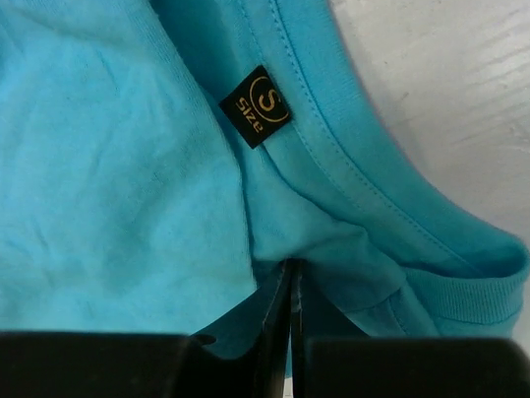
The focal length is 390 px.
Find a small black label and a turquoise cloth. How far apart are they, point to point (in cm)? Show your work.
Small black label: at (255, 107), depth ≈ 11.2 cm
Turquoise cloth: at (142, 221), depth ≈ 14.5 cm
Gap across the image ≈ 5.7 cm
Depth gap = 14.5 − 11.2 = 3.3 cm
Straight-line distance = √(gap across the image² + depth gap²) = √(5.7² + 3.3²) = 6.6 cm
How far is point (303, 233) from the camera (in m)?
0.13
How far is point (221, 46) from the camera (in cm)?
11.0
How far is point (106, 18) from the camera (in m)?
0.11
